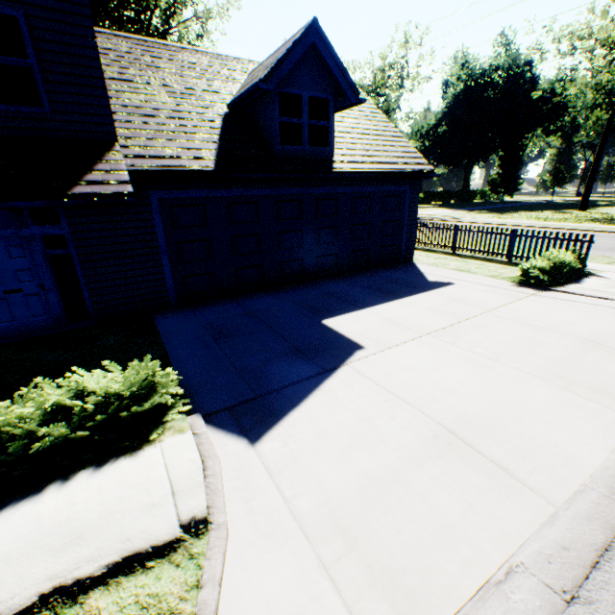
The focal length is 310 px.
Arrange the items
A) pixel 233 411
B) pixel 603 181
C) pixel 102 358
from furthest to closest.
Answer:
pixel 603 181, pixel 102 358, pixel 233 411

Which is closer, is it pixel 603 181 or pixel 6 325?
pixel 6 325

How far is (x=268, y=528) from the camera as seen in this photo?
9.08ft

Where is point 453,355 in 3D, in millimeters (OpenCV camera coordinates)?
(2641, 863, 5578)

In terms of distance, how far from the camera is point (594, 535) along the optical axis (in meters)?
2.66

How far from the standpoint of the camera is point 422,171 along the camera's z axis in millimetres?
11461

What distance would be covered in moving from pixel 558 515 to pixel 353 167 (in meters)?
9.67

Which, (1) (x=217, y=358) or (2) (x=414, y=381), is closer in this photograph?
(2) (x=414, y=381)

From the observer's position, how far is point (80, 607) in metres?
2.23

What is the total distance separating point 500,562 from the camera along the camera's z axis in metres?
2.49

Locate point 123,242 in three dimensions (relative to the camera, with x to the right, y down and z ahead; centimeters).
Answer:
(-441, -155, 737)

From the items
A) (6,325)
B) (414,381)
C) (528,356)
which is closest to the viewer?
(414,381)

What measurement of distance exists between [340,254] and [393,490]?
8.71 meters

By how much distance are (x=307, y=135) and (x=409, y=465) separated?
9.17 metres

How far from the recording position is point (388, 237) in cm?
1195

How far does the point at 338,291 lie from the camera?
9383mm

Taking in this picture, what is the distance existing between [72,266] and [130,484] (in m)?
6.11

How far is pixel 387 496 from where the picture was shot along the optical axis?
3033 millimetres

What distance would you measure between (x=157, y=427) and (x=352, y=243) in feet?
29.1

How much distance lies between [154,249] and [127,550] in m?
6.67

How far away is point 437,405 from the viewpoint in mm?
4246

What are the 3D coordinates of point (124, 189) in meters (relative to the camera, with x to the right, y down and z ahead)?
(-3.64, -2.34, 6.11)

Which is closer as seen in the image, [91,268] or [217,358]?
[217,358]
